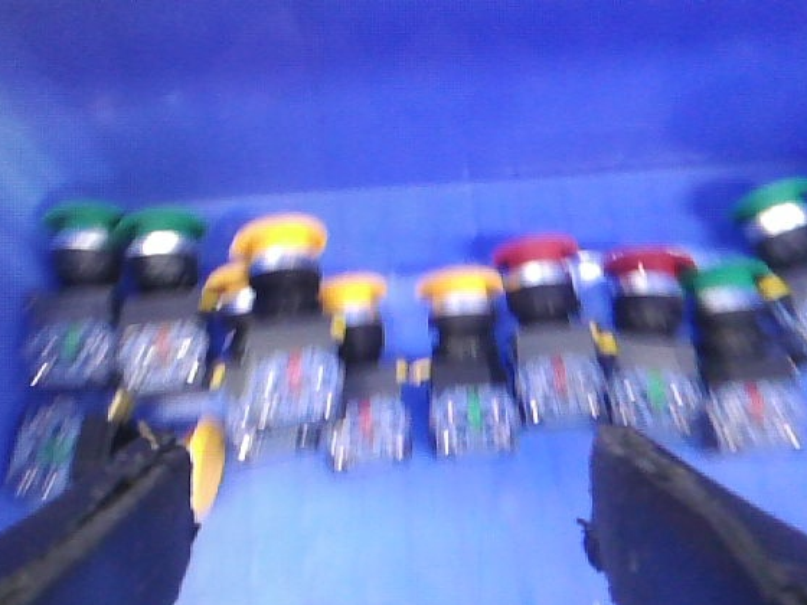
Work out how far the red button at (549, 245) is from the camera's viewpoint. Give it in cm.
29.6
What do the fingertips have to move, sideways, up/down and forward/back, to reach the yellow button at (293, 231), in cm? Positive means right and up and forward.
-3.2, 0.7, 16.9
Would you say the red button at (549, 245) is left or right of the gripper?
right
